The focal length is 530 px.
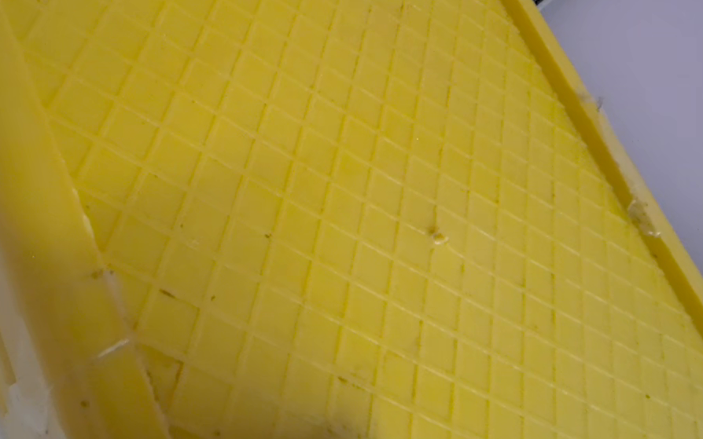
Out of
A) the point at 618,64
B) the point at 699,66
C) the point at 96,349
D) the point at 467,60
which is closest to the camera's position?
the point at 96,349

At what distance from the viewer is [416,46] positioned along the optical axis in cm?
15.3

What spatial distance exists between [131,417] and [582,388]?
110mm

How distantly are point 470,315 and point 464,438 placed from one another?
0.026 m

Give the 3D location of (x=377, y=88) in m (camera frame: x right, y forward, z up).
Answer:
(0.005, 0.138, 0.030)

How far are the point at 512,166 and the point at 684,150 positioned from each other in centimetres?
58.0

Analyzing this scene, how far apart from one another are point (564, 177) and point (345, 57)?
0.249 ft

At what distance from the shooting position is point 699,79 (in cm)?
63.3

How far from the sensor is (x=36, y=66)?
0.087 meters

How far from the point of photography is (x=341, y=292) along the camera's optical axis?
10.8 centimetres

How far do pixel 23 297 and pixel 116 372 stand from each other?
0.018m

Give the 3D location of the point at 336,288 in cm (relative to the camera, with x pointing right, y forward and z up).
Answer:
(-0.4, 10.8, -1.3)

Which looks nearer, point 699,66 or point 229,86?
point 229,86

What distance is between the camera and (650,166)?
2.224 feet

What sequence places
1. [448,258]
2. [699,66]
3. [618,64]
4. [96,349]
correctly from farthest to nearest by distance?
[618,64] > [699,66] > [448,258] > [96,349]

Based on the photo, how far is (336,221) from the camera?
115mm

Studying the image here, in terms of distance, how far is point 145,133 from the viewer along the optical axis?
0.095 meters

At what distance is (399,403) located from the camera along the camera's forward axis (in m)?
0.107

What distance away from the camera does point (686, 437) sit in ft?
0.518

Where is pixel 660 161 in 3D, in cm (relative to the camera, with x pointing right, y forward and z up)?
(32.2, 67.2, 5.7)

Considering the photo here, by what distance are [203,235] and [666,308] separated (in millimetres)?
142

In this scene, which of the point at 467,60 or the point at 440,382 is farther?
the point at 467,60

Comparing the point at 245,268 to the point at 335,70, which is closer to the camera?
the point at 245,268
